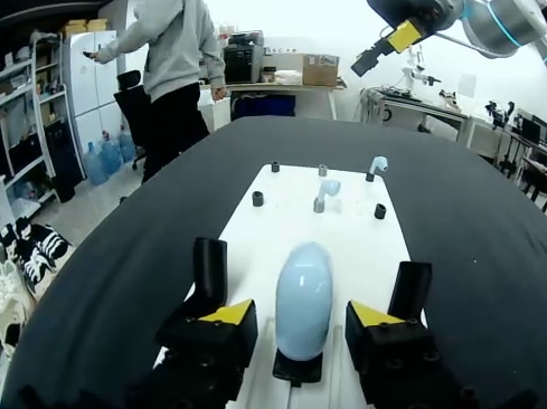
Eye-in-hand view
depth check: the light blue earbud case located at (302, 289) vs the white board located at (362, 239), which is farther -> The white board
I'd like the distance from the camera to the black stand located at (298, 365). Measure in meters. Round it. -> ~0.09 m
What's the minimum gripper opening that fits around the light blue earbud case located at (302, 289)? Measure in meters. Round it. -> ~0.02 m
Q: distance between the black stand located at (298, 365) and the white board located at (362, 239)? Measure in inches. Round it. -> ~5 in
